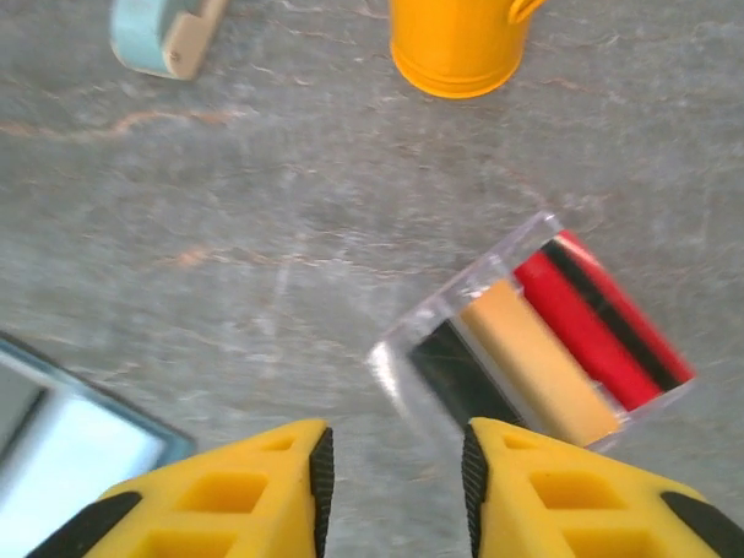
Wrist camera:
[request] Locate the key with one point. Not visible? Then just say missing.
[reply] missing
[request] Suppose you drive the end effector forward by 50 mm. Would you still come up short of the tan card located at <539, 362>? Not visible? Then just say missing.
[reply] yes
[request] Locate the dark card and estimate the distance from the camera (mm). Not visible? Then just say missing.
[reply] <460, 380>, 231 mm
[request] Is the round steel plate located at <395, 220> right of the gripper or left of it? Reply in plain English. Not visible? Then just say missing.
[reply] missing
